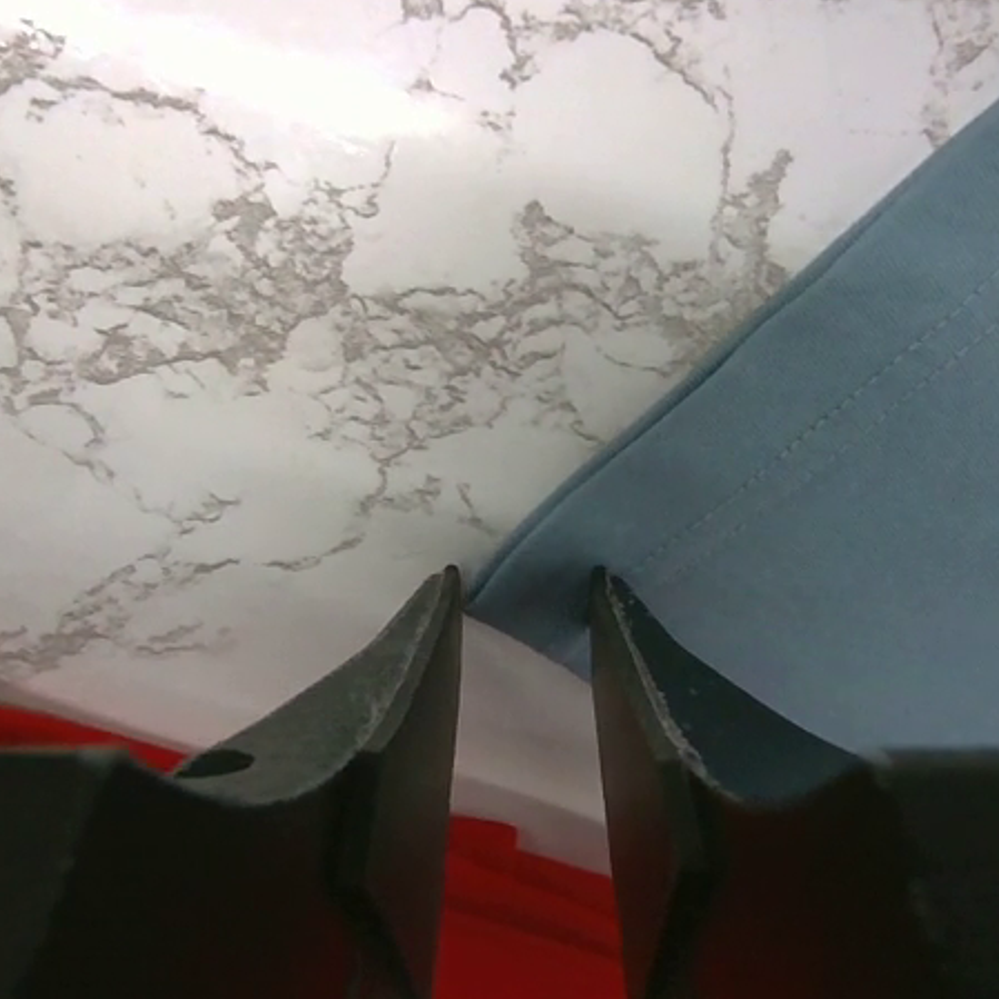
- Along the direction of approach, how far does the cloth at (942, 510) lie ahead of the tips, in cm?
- About 0.9 centimetres.
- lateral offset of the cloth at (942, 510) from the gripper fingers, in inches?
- 2.8 inches to the right.
